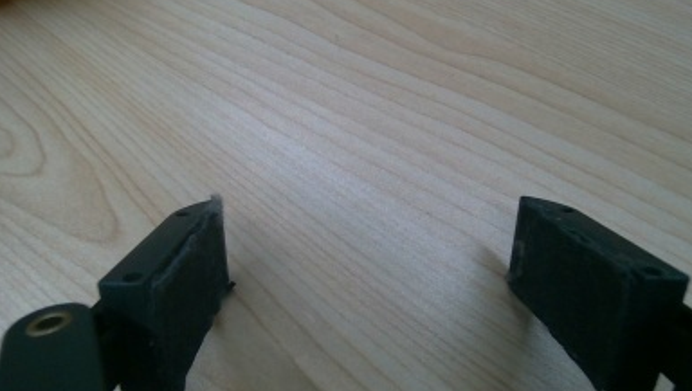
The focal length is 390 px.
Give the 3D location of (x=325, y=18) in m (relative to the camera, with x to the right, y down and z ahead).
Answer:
(-0.009, -0.076, 0.167)

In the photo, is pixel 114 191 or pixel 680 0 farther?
pixel 680 0

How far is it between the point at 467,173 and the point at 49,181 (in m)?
0.140

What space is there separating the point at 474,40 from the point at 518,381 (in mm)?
128

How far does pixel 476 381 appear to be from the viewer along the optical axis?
0.104 m

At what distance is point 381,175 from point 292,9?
90 mm

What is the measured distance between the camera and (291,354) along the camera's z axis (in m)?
0.106

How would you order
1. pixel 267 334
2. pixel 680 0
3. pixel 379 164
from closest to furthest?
pixel 267 334 < pixel 379 164 < pixel 680 0

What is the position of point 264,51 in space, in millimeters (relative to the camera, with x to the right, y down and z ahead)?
(-33, -58, 157)

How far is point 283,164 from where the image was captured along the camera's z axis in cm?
13.3

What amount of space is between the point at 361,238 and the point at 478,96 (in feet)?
0.242

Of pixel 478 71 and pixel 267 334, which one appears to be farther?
pixel 478 71

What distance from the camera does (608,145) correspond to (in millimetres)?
140

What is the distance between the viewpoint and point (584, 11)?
6.80 inches

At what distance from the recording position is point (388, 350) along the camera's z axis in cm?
10.7

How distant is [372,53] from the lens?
0.158 m

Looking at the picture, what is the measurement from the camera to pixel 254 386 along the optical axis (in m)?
0.102

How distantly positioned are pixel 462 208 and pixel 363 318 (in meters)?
0.048

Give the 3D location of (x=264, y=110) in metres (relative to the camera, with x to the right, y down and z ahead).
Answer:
(-0.030, -0.031, 0.143)

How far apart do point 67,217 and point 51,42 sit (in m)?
0.087

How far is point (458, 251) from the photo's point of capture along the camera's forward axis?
0.121 m

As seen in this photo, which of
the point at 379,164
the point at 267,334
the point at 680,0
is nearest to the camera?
the point at 267,334

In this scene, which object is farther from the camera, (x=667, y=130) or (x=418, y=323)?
(x=667, y=130)
